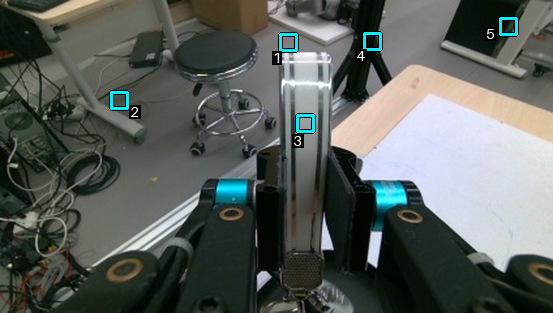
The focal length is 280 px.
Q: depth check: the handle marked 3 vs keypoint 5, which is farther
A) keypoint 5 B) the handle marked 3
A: A)
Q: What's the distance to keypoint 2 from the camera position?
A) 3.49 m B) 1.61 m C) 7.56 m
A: B)
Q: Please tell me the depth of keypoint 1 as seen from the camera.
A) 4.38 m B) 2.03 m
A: B)
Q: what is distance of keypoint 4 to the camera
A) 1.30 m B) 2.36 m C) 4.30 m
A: A)
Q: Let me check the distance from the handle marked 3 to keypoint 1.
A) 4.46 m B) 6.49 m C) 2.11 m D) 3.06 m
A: C)
